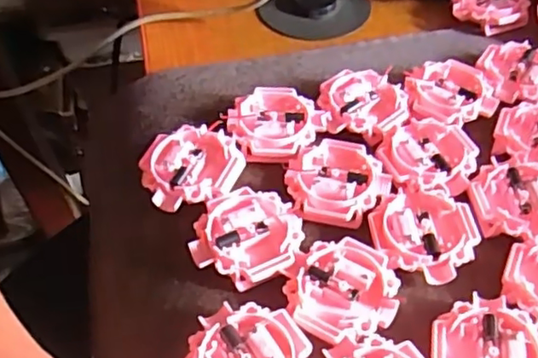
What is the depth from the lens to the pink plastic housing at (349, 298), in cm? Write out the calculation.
Opposite edges: (283, 289), (399, 289)
Physical size parallel to the image plane ≈ 5.5 cm
Size in the image = 399 − 283 = 116 px
Focal length ≈ 600 px
Distance = focal length × physical size ÷ size in the image = 600 × 5.5 ÷ 116 = 28.4 cm
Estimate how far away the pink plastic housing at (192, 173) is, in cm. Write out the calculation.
Opposite edges: (138, 167), (245, 167)
Physical size parallel to the image plane ≈ 5.9 cm
Size in the image = 245 − 138 = 107 px
Distance = focal length × physical size ÷ size in the image = 600 × 5.9 ÷ 107 = 33.1 cm
